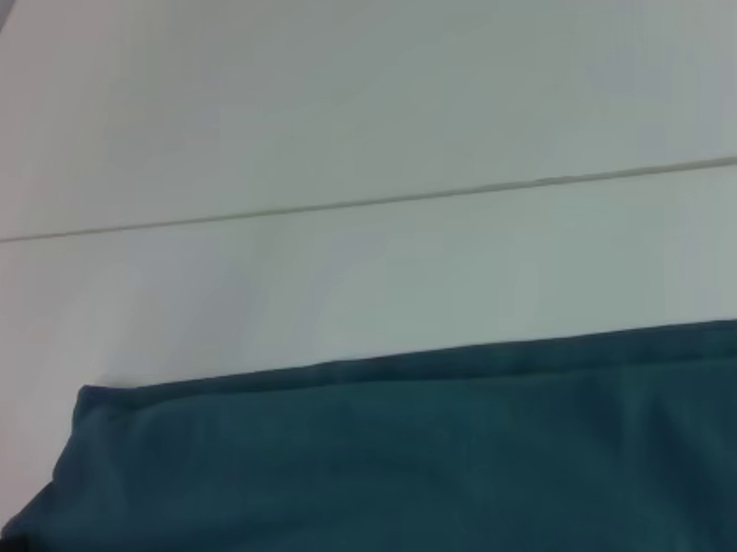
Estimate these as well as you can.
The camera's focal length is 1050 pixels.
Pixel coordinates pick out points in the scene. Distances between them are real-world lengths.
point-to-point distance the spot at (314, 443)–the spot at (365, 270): 8.5 cm.
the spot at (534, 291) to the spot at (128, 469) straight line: 22.9 cm.
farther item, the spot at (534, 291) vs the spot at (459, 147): The spot at (459, 147).
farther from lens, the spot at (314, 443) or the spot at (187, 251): The spot at (187, 251).
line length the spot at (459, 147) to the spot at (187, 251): 18.3 cm.
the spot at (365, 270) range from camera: 49.7 cm.
